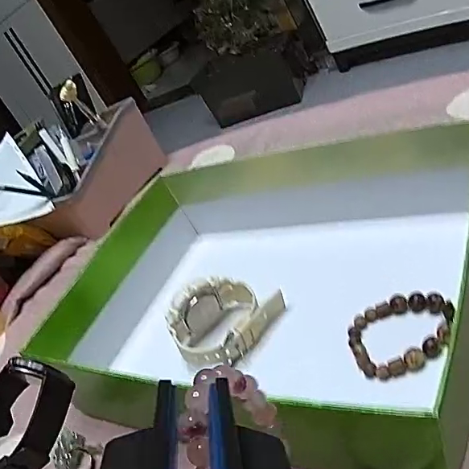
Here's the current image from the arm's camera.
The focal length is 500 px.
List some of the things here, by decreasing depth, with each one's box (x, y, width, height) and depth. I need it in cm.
1. white wristwatch: [167, 278, 119, 87]; 34.8 cm
2. brown bead bracelet: [348, 292, 107, 89]; 24.3 cm

